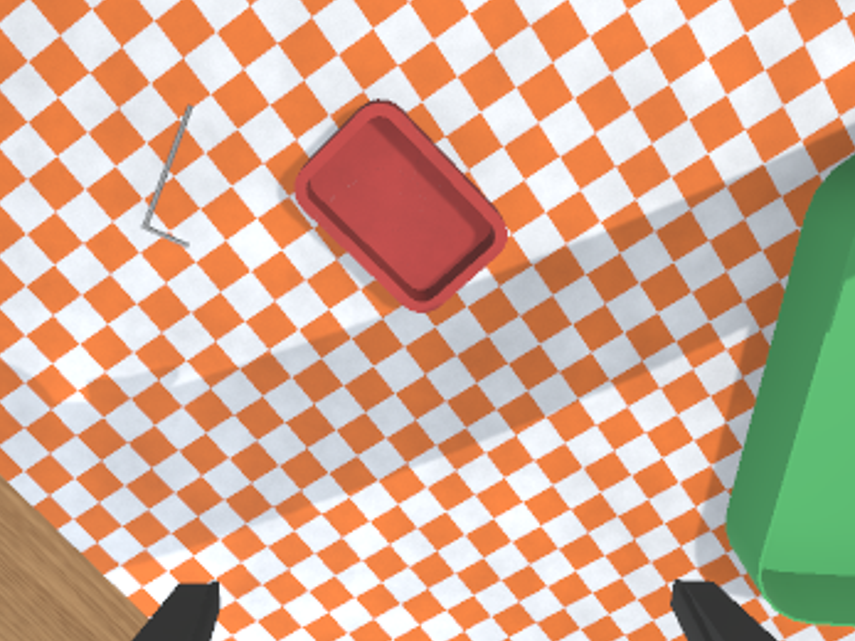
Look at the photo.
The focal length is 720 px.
For alignment with the hex key, how should the TCP move sideways and vertically in the tool frame? -> The planar move that aligns the end effector with the hex key is 14.2 centimeters to the left and 1.0 centimeters up.
Distance from the end of the fingers to the tray at (400, 205), please. -> The Euclidean distance from the gripper fingertips to the tray at (400, 205) is 30.6 centimeters.
What forward distance along the approach axis separates the fingertips from the spot at (370, 462)? -> Counting only the direction the gripper points, the spot at (370, 462) is ahead of the jaw tips by 31.1 centimeters.
